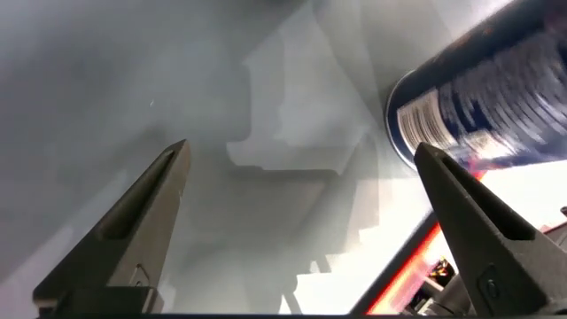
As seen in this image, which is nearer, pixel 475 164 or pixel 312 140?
pixel 475 164

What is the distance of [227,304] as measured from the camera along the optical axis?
0.154m

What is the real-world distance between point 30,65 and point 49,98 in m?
0.023

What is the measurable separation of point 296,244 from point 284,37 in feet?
0.406

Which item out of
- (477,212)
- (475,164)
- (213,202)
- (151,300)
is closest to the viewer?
(151,300)

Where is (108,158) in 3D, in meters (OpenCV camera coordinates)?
(-0.097, -0.004, 0.162)

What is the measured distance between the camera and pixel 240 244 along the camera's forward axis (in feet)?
0.523

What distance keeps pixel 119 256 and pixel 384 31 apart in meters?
0.187

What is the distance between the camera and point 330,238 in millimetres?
163

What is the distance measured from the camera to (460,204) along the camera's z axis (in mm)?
95

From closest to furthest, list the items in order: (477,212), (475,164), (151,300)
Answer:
(151,300) → (477,212) → (475,164)

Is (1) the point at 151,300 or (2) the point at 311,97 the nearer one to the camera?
(1) the point at 151,300

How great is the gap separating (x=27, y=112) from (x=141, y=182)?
0.121m

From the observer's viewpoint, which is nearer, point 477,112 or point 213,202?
point 477,112

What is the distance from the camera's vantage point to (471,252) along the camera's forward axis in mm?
89

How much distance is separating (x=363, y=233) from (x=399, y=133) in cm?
5.9

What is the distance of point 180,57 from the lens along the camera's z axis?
0.565 ft

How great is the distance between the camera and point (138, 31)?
0.567ft

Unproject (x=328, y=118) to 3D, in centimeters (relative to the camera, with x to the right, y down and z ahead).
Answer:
(2.7, -2.8, 17.3)

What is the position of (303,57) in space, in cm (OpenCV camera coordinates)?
(1.3, -6.6, 17.7)

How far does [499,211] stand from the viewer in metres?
0.088

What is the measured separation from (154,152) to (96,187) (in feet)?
0.119

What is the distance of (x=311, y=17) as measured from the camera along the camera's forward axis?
0.181 metres
